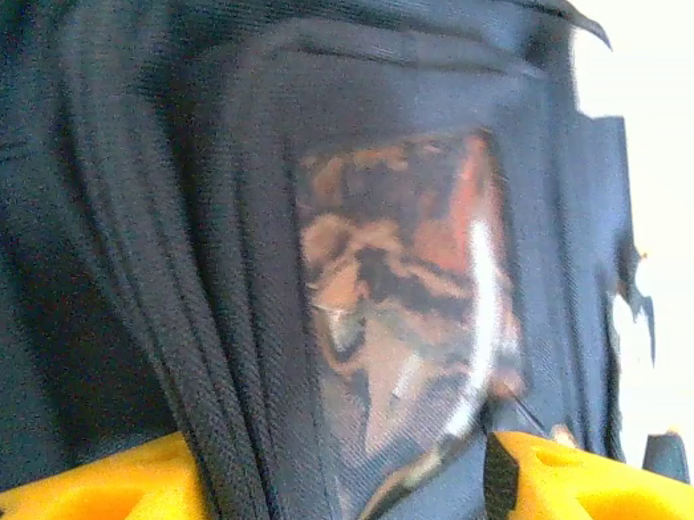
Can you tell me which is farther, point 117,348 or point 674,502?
point 117,348

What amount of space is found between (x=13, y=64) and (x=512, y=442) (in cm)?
10.1

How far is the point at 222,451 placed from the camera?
80 millimetres

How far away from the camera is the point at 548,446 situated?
0.083m

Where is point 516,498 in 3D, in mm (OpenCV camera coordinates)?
(26, 37, 80)

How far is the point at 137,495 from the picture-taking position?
7.0 cm

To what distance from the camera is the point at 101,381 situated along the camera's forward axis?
9.4 cm

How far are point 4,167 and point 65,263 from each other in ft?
0.059

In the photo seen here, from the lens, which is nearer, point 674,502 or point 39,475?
point 674,502

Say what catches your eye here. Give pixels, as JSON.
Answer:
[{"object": "translucent panel", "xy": [402, 316]}]

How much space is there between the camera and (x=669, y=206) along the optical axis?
47.8 centimetres

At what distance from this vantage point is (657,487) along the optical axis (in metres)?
0.070

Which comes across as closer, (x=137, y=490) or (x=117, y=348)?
(x=137, y=490)

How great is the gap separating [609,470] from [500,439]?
0.061ft

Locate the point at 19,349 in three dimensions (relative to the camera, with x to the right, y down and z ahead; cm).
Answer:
(-5.8, 1.6, 9.3)

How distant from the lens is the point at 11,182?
0.285 feet

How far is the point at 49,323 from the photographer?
0.093 metres
